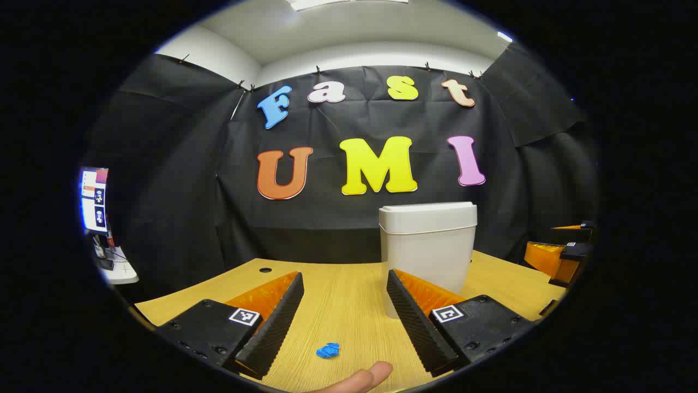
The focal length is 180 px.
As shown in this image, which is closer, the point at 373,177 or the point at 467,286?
the point at 467,286

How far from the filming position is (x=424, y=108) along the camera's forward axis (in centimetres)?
79.1

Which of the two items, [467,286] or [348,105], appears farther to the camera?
[348,105]

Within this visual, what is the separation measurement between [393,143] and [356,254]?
1.981 ft

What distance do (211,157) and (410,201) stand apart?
1.060 m

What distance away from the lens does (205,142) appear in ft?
2.162

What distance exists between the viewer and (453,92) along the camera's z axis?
0.713 metres

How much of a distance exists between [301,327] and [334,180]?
0.643 meters

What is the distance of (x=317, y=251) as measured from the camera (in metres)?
0.721

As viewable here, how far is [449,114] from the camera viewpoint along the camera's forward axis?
0.735 metres

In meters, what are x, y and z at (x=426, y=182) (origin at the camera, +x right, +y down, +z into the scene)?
(0.377, -0.099, 0.758)

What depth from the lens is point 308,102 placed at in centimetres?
80.1

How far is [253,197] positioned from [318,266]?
47.7cm

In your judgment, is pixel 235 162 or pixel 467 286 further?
pixel 235 162

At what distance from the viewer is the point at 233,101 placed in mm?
780

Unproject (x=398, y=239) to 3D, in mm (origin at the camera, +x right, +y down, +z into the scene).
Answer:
(86, 73, 274)

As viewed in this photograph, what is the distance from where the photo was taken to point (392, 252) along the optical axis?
0.279m

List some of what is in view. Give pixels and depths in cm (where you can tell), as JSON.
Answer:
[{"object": "wooden desk", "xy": [338, 295], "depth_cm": 41.8}, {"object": "screen", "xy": [94, 198]}, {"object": "small blue crumpled paper", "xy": [328, 350]}, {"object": "white garbage bin", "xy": [427, 248], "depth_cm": 26.3}]
